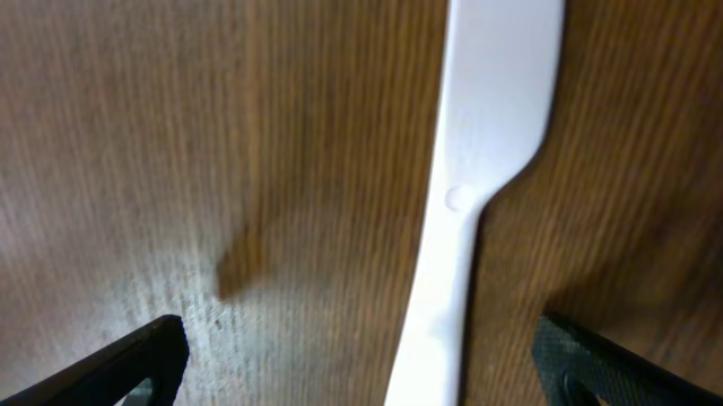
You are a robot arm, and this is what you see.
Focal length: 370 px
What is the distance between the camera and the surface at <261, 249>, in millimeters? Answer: 98
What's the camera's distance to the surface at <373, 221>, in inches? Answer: 3.6
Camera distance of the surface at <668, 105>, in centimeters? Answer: 7.7
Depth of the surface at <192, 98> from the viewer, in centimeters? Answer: 8.6
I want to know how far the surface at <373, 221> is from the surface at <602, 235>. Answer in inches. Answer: 2.2
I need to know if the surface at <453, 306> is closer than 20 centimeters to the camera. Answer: yes
